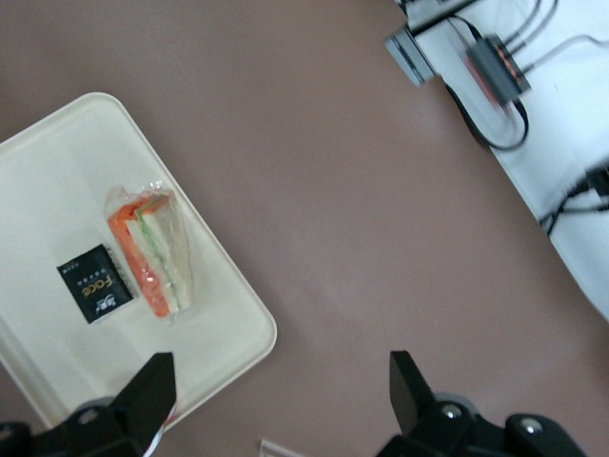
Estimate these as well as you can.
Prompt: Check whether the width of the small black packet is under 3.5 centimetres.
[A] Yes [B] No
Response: B

